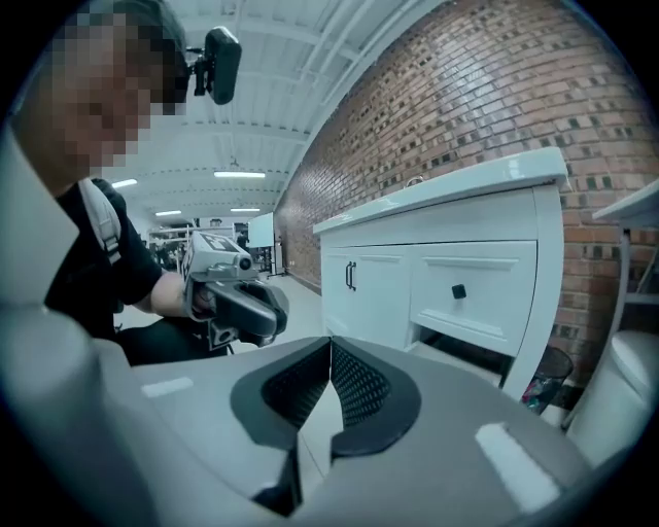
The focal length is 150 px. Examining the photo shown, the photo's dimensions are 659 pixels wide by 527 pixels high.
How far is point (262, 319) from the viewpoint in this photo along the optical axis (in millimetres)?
127

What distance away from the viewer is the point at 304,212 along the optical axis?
266.1 centimetres

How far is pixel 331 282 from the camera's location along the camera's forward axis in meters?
0.872

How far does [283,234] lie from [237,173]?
187.2cm

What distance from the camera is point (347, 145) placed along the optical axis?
1.397m

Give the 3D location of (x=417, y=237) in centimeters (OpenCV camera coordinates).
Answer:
(23.4, -5.9, 38.6)

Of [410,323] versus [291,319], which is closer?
[410,323]

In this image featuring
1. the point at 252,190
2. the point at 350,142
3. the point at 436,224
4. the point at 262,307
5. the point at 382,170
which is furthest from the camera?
the point at 252,190

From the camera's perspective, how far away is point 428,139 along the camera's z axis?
67.8 centimetres

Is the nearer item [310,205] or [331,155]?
[331,155]

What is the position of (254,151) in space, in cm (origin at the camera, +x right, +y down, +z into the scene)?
(-159.4, -225.6, 268.9)

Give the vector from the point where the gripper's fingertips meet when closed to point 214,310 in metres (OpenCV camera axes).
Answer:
(-0.128, 0.007, 0.044)

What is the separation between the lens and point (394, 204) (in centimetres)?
39.9

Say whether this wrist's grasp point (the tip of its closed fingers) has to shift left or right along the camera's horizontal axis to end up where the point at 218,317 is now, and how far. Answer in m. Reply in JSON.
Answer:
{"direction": "left", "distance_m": 0.117}

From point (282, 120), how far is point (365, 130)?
5.921 ft

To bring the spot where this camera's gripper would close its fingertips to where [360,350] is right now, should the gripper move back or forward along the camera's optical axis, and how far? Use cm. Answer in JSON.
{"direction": "back", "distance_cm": 2.0}

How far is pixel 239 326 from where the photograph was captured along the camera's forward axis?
13.3cm

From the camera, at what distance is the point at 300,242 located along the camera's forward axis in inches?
116.15

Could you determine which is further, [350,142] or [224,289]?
[350,142]

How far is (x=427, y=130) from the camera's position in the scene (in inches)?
26.23

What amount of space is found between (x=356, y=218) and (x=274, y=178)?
3.906 metres

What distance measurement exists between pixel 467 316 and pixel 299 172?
3360 mm

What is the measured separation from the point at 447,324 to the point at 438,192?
307 mm

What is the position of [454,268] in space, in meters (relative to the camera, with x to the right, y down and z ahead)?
(0.280, 0.020, 0.296)

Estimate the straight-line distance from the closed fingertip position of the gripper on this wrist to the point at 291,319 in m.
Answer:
1.464

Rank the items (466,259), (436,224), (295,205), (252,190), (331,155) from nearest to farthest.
(466,259) → (436,224) → (331,155) → (295,205) → (252,190)

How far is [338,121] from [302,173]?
1.368 meters
